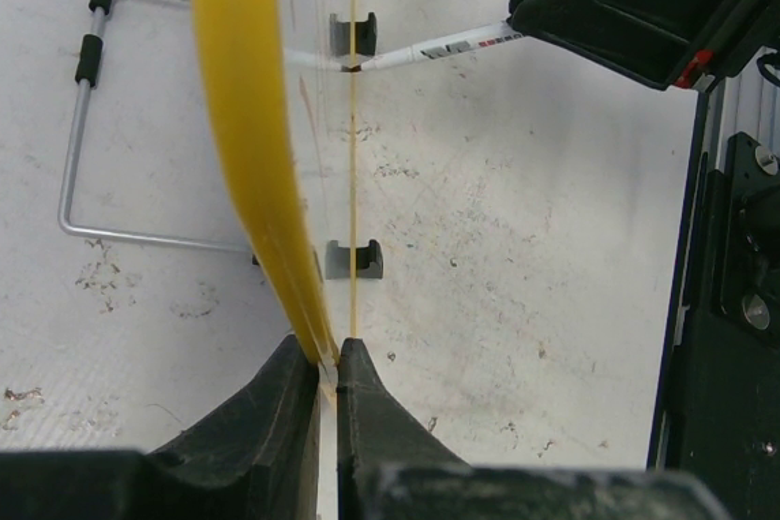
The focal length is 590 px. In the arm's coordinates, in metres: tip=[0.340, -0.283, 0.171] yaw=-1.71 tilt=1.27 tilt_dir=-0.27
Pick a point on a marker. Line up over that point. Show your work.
Marker: pixel (497, 33)
Where the gripper would land: (211, 423)
Offset right in the picture ≈ 0.105 m
Offset up in the picture ≈ 0.182 m
Picture right, in the arm's axes = (cos(yaw), sin(yaw)) = (cos(-1.71), sin(-1.71)) = (-0.139, -0.990)
Picture up, in the arm's axes = (-sin(yaw), cos(yaw)) = (0.990, -0.139)
Move = offset right × picture right + offset up × picture up = 0.105 × (-0.139, -0.990) + 0.182 × (0.990, -0.139) = (0.166, -0.129) m
Target = tip + move = (0.340, -0.283) + (0.166, -0.129) = (0.506, -0.412) m
Distance to move = √(0.166² + (-0.129)²) = 0.210 m
Already lined up (within 0.02 m)? 0.210 ≥ 0.02, so no
